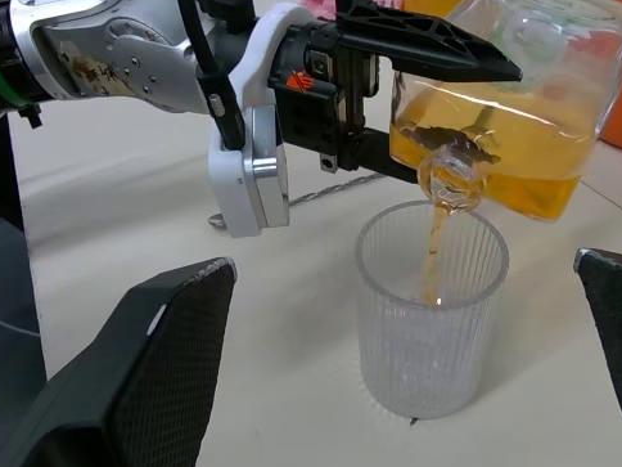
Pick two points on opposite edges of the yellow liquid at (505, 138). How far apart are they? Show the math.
Real size ≈ 7.4 cm
Edge pixels: (414, 99), (579, 170)
Size in pixels = sqrt((579 - 414)^2 + (170 - 99)^2) = 180 px
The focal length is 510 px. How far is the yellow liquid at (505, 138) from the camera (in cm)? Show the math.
Depth = focal length * real size / size in pixels = 510 * 7.4 / 180 = 21.0 cm
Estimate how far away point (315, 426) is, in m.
0.262
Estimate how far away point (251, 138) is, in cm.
20.5
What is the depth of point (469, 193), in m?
0.214
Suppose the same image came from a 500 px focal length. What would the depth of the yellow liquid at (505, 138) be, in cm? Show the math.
Depth = focal length * real size / size in pixels = 500 * 7.4 / 180 = 20.6 cm
